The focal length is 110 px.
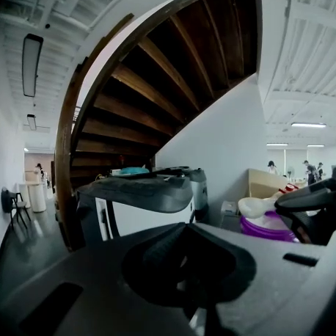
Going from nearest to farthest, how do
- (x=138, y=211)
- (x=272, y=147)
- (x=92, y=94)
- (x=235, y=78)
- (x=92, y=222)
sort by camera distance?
(x=138, y=211) → (x=92, y=222) → (x=92, y=94) → (x=235, y=78) → (x=272, y=147)

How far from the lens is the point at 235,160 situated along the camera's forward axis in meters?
1.287

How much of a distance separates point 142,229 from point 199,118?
1.544 metres

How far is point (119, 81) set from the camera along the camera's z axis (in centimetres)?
66.2

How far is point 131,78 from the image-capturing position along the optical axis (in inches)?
28.50

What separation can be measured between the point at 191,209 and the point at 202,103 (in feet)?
4.748

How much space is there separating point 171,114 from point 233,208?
128.5cm

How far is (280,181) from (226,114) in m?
1.125

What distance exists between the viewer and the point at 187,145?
1611 mm

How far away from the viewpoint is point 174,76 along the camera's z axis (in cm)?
83.2

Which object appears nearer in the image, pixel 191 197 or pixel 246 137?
pixel 191 197

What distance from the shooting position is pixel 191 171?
1109 mm

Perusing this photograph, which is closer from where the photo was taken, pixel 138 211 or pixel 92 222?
pixel 138 211

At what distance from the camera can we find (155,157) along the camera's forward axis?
1.930m

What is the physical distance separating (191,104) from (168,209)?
130.4 centimetres

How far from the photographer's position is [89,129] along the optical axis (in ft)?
3.010

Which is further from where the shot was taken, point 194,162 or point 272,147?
point 272,147

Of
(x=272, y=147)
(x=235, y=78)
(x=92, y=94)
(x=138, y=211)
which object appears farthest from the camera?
(x=272, y=147)

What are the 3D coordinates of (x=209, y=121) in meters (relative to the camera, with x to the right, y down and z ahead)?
(0.569, -0.664, 1.413)

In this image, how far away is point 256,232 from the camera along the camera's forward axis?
17.9 centimetres

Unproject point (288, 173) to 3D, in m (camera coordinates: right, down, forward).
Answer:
(6.107, 0.295, 3.680)

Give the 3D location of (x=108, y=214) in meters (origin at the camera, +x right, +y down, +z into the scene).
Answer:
(-0.256, 0.194, 0.431)

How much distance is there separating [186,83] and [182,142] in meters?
0.824
